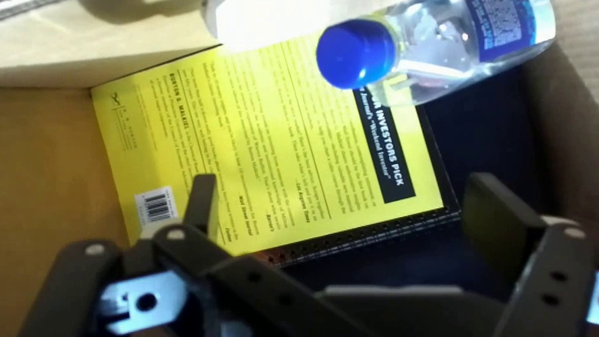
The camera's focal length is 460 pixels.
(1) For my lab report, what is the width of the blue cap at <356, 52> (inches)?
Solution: 1.3 in
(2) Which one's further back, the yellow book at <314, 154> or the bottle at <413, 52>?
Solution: the yellow book
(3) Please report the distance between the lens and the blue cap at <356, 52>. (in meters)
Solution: 0.186 m
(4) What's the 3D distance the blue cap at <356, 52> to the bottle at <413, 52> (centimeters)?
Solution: 3.4 cm
